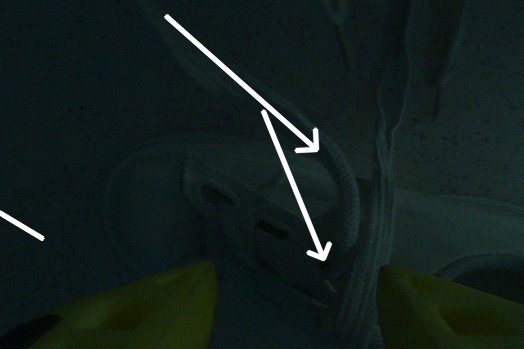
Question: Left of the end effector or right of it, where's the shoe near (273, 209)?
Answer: left

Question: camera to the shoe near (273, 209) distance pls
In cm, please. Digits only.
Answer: 15

